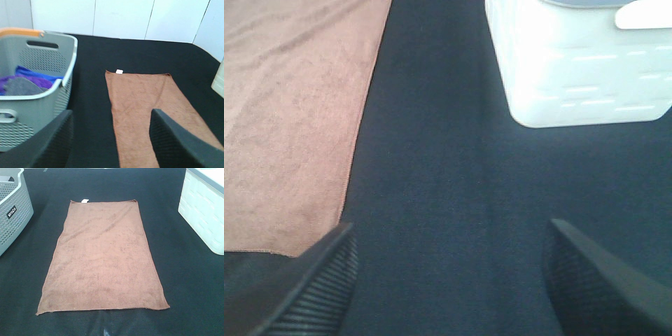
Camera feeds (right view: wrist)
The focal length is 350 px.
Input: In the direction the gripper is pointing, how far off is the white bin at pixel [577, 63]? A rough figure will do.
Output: approximately 11 inches
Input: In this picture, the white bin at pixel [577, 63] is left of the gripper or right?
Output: right
